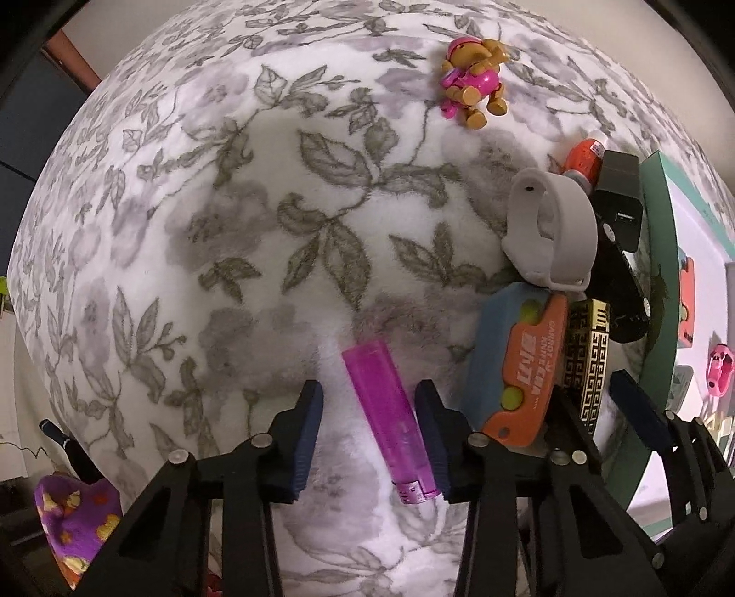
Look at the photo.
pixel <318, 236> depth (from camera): 13 cm
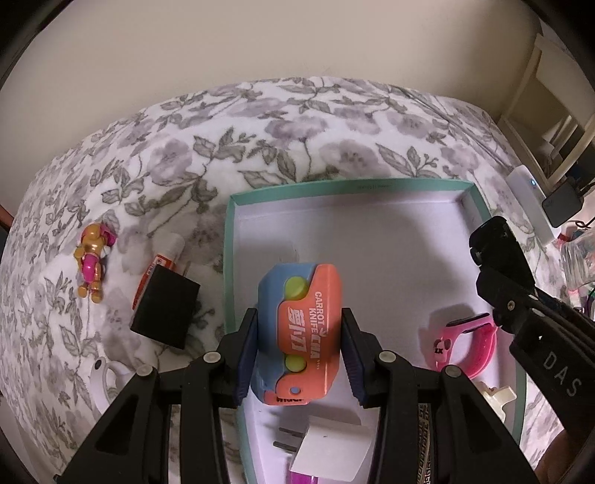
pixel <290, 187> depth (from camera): 17 cm
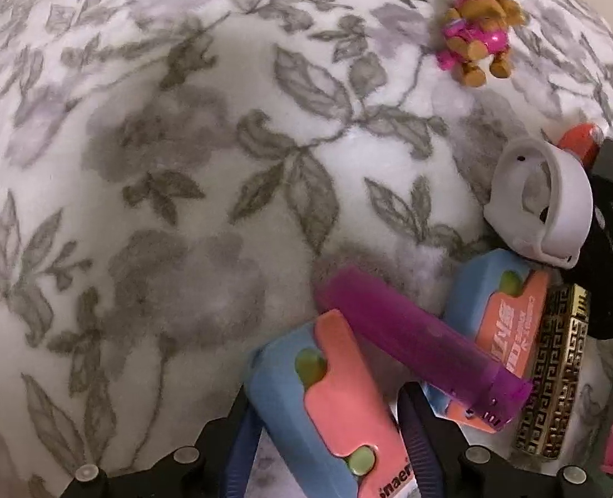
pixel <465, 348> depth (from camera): 10 cm
